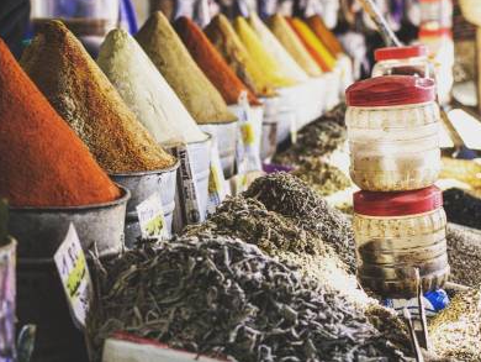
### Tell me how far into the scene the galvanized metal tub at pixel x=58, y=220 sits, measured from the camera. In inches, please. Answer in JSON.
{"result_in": 119.7}

